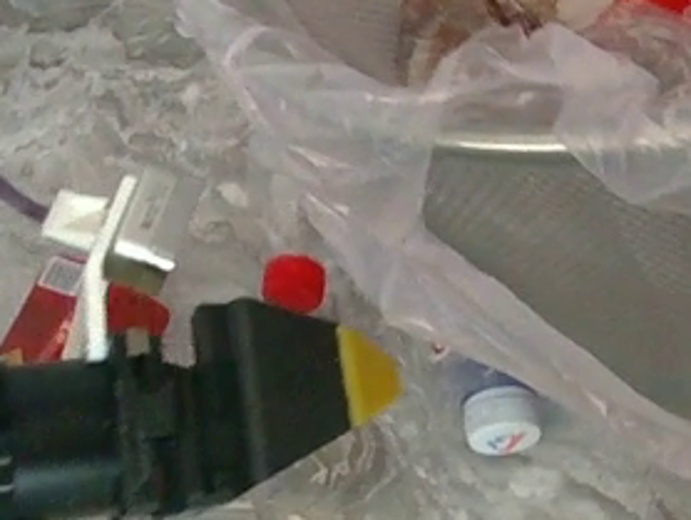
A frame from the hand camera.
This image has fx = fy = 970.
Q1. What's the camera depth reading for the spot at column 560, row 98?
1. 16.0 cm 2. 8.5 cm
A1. 1

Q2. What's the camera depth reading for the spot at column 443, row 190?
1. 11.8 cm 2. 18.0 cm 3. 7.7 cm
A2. 2

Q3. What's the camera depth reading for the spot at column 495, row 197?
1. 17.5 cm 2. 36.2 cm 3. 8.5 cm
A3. 1

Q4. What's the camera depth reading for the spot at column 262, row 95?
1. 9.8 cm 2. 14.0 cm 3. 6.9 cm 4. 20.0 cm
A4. 4

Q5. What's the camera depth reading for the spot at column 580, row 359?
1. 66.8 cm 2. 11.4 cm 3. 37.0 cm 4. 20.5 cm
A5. 4

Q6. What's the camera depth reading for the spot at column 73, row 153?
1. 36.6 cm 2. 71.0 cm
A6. 2

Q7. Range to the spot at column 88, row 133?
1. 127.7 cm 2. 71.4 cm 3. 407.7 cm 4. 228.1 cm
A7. 2

